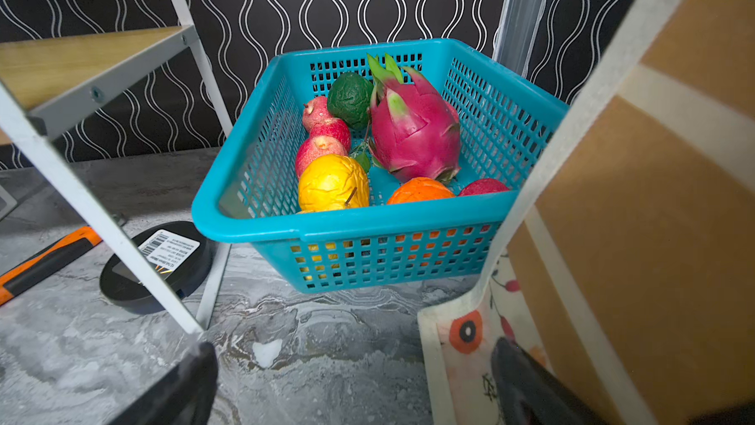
Prompt: Give the along-axis distance from the fingertip plane to the teal basket at column 412, row 248.
[A] 8.4 cm [B] 11.8 cm
Response: [A]

Prompt: Relative to the gripper, how far over to the left or right is the teal basket at column 412, row 248?
[A] 3.7 cm to the left [B] 3.7 cm to the right
Response: [B]

